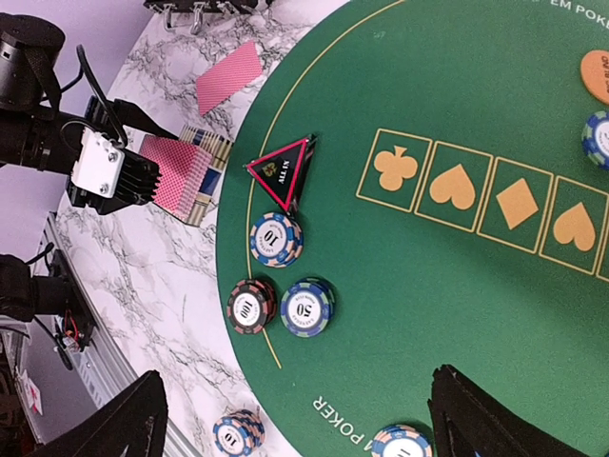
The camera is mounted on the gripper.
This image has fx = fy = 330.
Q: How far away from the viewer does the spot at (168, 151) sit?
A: About 290 millimetres.
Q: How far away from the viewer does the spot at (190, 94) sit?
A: About 360 millimetres.
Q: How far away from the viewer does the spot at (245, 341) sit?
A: About 263 millimetres.
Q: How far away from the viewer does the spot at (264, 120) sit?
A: About 293 millimetres.
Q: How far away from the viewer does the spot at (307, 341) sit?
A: About 236 millimetres.
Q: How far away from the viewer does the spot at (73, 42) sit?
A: About 421 millimetres.
